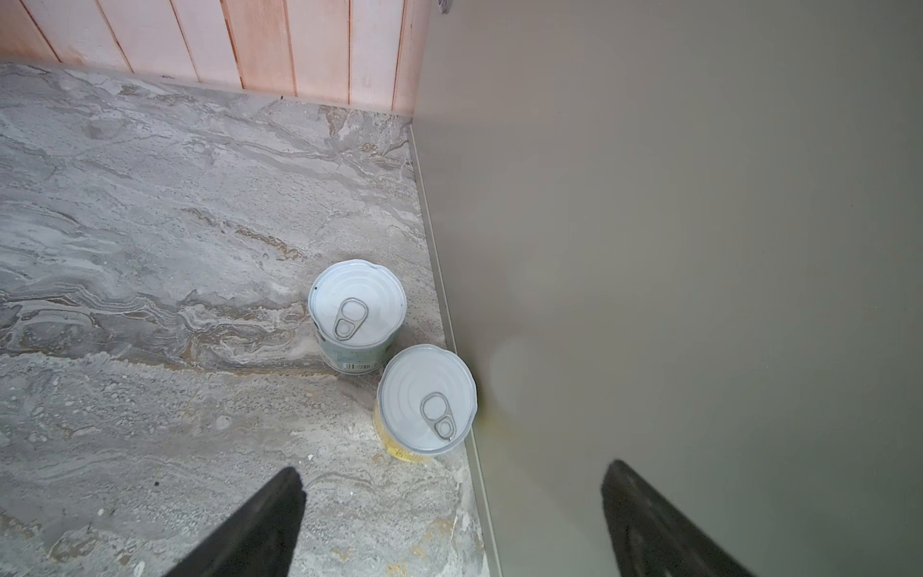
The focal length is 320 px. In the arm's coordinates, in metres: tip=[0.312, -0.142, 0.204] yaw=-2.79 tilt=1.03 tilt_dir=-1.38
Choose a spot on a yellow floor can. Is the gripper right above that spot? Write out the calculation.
Yellow floor can: pixel (424, 409)
Spot straight below the gripper: (386, 501)
Error right in the picture: about 0.017 m
Error up in the picture: about 0.052 m
Picture right, in the arm's axes = (cos(yaw), sin(yaw)) = (cos(-2.79), sin(-2.79)) = (-0.939, -0.344)
Picture up, in the arm's axes = (-sin(yaw), cos(yaw)) = (0.344, -0.939)
Move = error right * picture right + error up * picture up = 0.017 * (-0.939, -0.344) + 0.052 * (0.344, -0.939) = (0.002, -0.055) m
Goal = tip + move = (0.312, -0.142) + (0.002, -0.055) = (0.314, -0.197) m
Length of the move = sqrt(0.002^2 + (-0.055)^2) = 0.055 m
Lined up (within 0.02 m)? 0.055 >= 0.02, so no
